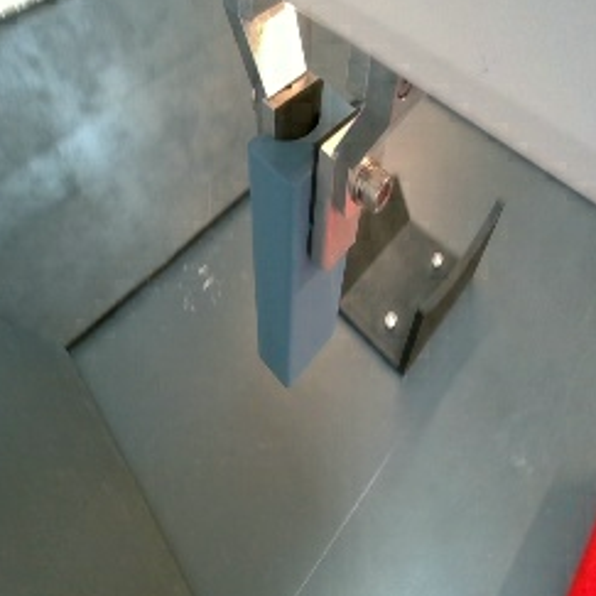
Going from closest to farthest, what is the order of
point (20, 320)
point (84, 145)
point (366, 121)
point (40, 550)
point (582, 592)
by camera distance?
point (366, 121), point (40, 550), point (582, 592), point (20, 320), point (84, 145)

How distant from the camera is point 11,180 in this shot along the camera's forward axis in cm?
32.1

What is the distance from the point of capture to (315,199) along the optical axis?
0.134 metres

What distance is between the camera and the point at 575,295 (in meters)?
0.380

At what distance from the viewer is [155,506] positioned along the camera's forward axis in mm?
289

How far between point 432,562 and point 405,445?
66mm

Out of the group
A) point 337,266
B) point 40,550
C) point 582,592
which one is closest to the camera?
point 337,266

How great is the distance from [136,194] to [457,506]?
34.9 centimetres

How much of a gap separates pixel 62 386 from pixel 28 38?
9.04 inches

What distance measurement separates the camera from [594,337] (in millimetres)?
359

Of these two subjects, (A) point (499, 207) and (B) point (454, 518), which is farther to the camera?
(A) point (499, 207)

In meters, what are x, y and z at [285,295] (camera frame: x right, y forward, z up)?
(-0.005, 0.160, 0.001)

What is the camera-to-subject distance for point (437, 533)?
0.928 ft

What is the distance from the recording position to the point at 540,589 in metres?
0.268

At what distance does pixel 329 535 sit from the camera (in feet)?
0.924

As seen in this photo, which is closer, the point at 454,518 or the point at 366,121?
the point at 366,121

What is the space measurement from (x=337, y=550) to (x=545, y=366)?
22.2 cm

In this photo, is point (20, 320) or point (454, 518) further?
point (20, 320)

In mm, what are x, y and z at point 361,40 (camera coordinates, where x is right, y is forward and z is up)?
(13, 77, 39)

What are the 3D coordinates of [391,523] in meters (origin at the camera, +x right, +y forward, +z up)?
(0.069, 0.285, -0.126)

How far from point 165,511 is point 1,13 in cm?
34.6

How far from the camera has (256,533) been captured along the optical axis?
281mm

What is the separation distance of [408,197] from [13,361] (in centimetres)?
39.9
